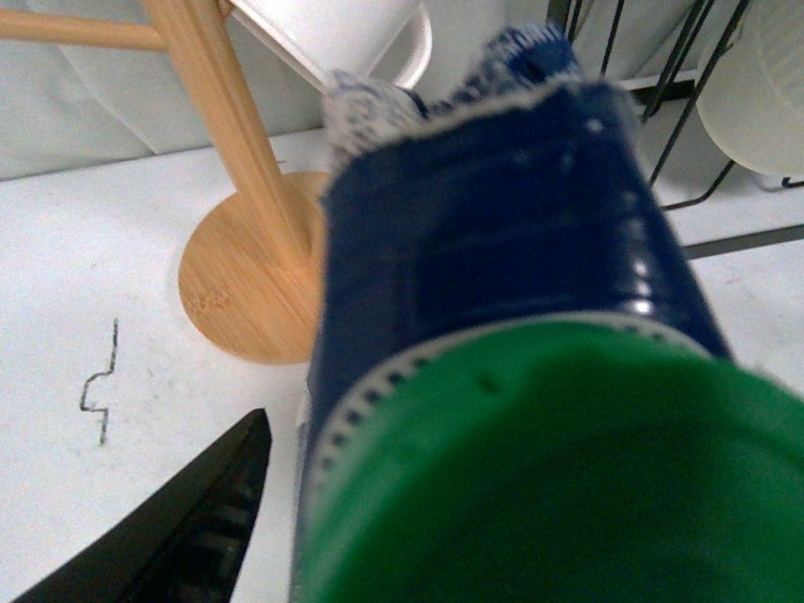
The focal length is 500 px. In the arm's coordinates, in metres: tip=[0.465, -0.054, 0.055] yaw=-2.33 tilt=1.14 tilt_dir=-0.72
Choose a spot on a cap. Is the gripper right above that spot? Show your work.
Cap: pixel (553, 478)
Going straight down, the gripper lands at: (446, 414)
Gap right in the image ≈ 0.015 m
Gap up in the image ≈ -0.017 m
Image right, in the arm's axes = (cos(yaw), sin(yaw)) = (cos(-2.33), sin(-2.33)) = (-0.688, -0.725)
Image up, in the arm's axes = (-sin(yaw), cos(yaw)) = (0.725, -0.688)
Move = gap right · image right + gap up · image up = 0.015 · (-0.688, -0.725) + (-0.017) · (0.725, -0.688) = (-0.023, 0.001) m
Target = tip + move = (0.465, -0.054) + (-0.023, 0.001) = (0.442, -0.053) m
Length of the move = √((-0.023)² + 0.001²) = 0.023 m
Lined up (within 0.02 m)? 0.023 ≥ 0.02, so no
